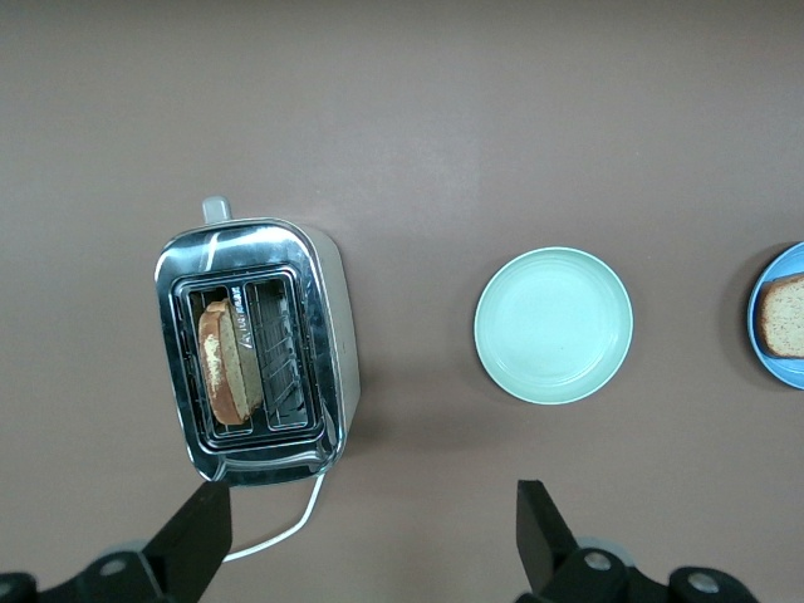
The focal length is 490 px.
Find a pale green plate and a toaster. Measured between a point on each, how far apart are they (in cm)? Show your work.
Pale green plate: at (554, 319), depth ≈ 61.8 cm
Toaster: at (278, 269), depth ≈ 43.2 cm
Difference across the image ≈ 30.6 cm
Depth difference = 61.8 - 43.2 = 18.6 cm
Distance = √(difference across the image² + depth difference²) = √(30.6² + 18.6²) = 35.8 cm
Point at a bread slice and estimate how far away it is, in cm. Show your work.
Location: (780, 314)
Opposite edges: (780, 279), (780, 357)
Size in pixels = 357 - 279 = 78 px
Real size ≈ 9.9 cm
Depth = focal length · real size / size in pixels = 490 · 9.9 / 78 = 62.2 cm
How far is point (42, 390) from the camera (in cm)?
63.1
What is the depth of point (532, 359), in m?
0.62
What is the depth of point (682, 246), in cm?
61.4
